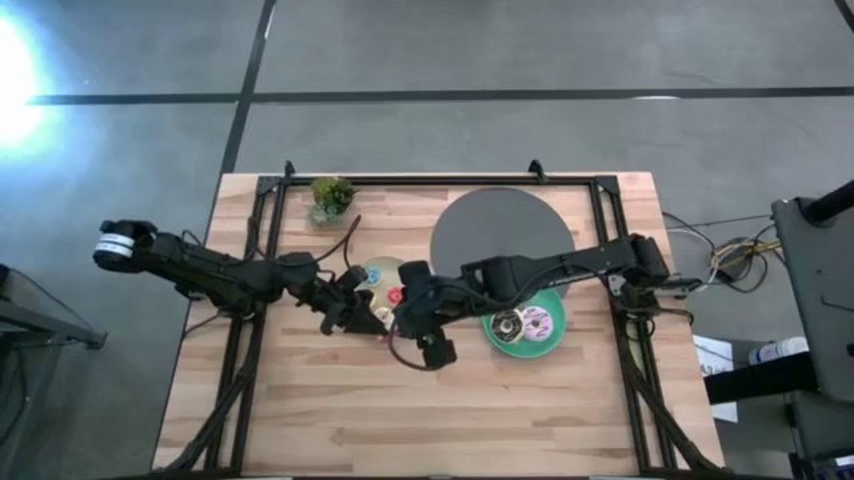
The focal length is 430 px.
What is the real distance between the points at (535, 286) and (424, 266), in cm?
21.9
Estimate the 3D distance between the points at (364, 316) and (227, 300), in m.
0.320
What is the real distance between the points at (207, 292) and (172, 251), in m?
0.182
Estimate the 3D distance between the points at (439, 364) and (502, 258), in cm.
21.2
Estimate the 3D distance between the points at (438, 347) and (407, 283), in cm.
12.0
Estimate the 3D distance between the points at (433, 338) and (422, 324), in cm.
6.9
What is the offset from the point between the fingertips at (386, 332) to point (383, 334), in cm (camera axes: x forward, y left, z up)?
-0.4, 0.5, -0.2
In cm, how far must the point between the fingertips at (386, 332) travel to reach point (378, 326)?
2.1
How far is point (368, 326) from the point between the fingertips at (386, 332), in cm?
3.5
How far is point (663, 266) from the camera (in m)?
0.673
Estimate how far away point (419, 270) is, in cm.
75.1
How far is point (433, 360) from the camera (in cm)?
70.8
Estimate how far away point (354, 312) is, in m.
0.768
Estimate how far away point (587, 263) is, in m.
0.629
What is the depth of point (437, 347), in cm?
71.5
